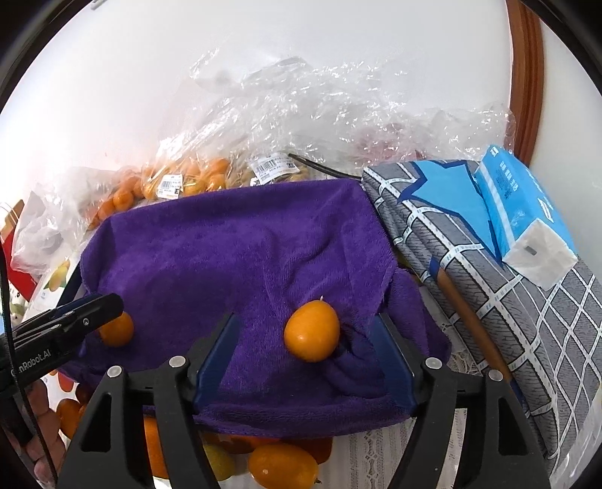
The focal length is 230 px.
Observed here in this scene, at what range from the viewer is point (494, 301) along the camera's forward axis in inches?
4.09

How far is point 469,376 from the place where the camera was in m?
0.06

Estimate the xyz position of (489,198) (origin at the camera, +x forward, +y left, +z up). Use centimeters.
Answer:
(18.6, -19.9, 6.2)

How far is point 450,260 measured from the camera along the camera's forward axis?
13.1 cm

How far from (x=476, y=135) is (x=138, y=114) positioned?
0.61 meters

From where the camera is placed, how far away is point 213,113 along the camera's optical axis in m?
0.30

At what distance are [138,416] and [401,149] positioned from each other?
349 millimetres

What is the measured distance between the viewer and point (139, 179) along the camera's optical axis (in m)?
0.33

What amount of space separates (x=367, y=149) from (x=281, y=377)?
0.28 metres

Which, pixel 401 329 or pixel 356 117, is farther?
pixel 356 117

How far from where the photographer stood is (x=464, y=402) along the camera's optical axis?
57 mm

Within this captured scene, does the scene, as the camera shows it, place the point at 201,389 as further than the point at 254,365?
No

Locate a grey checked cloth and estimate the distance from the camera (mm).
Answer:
(489, 286), 110 mm

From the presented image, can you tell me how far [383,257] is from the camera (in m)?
0.15

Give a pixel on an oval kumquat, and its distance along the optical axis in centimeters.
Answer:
(312, 331), 12.2 centimeters

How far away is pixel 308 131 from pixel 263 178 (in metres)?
0.10

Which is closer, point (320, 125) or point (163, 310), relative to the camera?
point (163, 310)

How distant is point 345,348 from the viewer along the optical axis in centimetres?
13.6

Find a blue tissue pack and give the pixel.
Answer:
(527,211)

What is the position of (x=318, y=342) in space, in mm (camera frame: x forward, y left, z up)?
(120, -7, -47)
